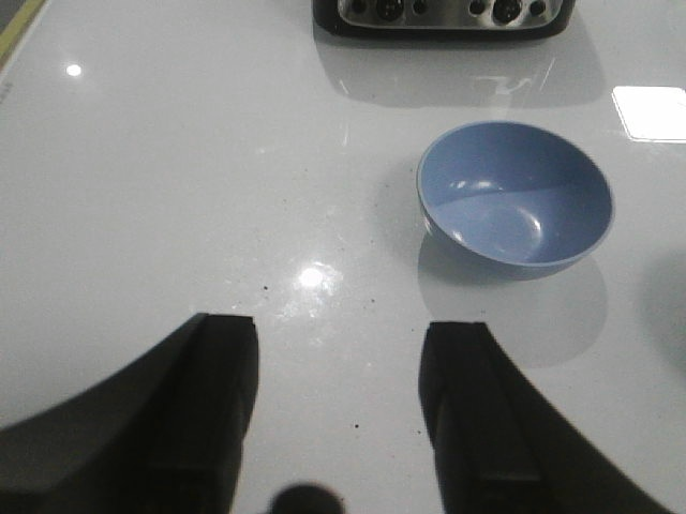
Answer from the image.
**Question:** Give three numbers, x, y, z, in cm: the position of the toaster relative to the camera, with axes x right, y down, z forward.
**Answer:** (3.4, -21.3, 52.5)

